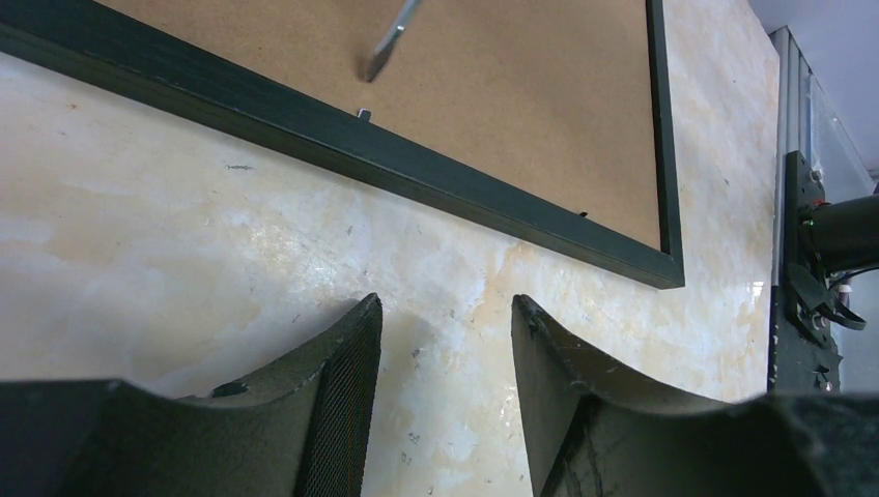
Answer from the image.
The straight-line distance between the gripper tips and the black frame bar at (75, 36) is 12.3 centimeters.
